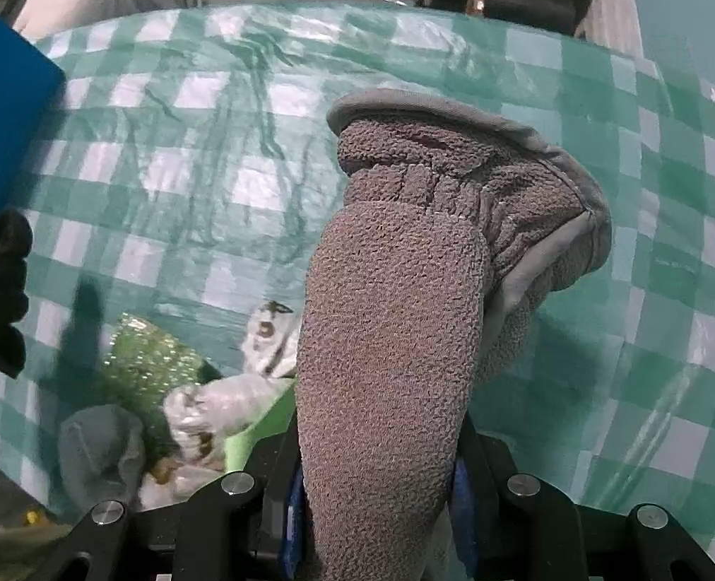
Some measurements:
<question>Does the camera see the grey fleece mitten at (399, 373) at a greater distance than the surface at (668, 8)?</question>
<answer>No</answer>
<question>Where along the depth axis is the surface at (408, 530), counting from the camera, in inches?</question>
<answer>Approximately 3.2in</answer>
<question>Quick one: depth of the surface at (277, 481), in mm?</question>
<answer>Approximately 80mm</answer>
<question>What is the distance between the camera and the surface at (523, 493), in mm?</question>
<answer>Approximately 72mm</answer>
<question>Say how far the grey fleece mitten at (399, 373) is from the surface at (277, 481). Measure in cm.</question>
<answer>Approximately 3.4cm</answer>
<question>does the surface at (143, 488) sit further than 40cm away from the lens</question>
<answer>No</answer>
